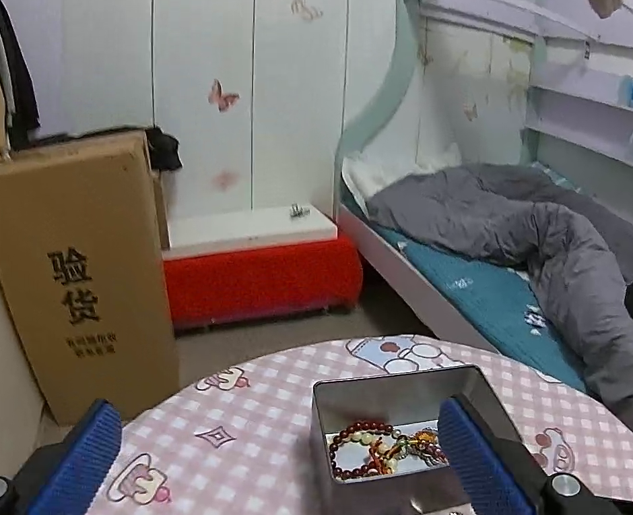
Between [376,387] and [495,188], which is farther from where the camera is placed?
[495,188]

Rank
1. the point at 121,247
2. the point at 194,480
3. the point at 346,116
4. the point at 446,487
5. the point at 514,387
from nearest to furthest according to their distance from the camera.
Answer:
the point at 446,487 → the point at 194,480 → the point at 514,387 → the point at 121,247 → the point at 346,116

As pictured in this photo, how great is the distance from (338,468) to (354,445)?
0.098 feet

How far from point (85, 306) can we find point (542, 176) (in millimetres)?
1856

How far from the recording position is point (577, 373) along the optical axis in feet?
2.633

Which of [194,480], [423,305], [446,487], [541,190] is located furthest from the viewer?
[541,190]

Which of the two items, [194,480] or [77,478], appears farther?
[194,480]

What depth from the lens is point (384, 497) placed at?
243mm

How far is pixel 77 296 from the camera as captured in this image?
95.4 centimetres

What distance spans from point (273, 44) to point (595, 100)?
4.886ft

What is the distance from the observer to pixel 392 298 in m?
1.899

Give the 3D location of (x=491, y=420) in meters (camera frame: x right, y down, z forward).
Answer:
(0.142, 0.127, 0.293)

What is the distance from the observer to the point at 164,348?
1.130 m

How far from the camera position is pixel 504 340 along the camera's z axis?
94.2 cm

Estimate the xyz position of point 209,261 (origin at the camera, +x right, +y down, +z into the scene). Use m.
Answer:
(-0.373, 0.013, 1.419)

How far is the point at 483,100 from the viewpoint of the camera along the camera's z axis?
191.6 centimetres

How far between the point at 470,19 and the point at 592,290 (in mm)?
1493

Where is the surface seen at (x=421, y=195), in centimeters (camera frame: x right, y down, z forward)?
(40.5, -24.0, 156.4)

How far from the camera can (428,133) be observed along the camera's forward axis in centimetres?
189.7

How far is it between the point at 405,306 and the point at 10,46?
1898 millimetres

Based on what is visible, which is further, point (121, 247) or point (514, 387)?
point (121, 247)

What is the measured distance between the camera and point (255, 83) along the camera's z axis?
156.4cm

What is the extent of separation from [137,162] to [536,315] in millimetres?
1102
